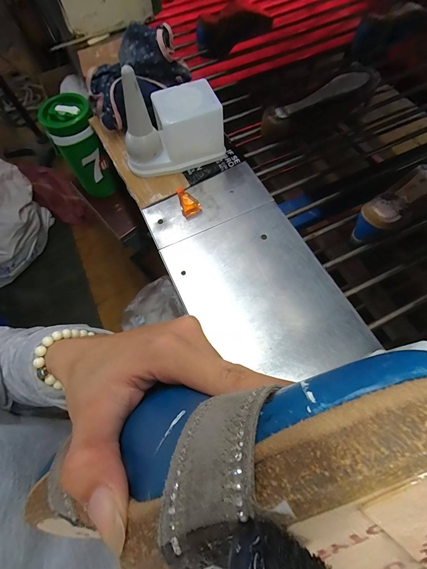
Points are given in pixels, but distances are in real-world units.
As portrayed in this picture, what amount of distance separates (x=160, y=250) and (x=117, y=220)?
0.380 metres

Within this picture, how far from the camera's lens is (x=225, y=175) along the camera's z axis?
1.783ft

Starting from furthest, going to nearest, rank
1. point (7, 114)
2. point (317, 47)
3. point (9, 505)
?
point (7, 114)
point (317, 47)
point (9, 505)

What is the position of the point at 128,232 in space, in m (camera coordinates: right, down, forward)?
(-0.246, -0.150, 0.770)

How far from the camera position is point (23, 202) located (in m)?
1.214

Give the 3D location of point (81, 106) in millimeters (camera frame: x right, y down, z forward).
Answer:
(-307, -412, 617)

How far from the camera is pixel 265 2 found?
3.151ft

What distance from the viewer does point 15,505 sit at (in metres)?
0.186

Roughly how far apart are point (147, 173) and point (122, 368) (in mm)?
481

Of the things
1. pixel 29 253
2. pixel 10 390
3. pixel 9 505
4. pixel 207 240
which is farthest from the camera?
pixel 29 253

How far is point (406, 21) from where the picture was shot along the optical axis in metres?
0.733

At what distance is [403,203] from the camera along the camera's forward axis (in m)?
0.473

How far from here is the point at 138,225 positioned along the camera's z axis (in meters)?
0.777

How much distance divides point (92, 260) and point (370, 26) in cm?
141.0

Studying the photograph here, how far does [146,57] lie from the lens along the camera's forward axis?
0.512 metres

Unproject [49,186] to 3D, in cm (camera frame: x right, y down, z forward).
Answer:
(-87.8, -52.5, 142.8)

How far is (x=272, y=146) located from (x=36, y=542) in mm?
722

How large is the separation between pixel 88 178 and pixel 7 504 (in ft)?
2.468

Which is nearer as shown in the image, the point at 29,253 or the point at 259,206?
the point at 259,206

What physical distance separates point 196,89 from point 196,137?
0.255ft

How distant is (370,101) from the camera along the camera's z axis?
60.2cm

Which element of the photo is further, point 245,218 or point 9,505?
point 245,218

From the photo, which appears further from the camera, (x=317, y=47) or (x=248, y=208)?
(x=317, y=47)
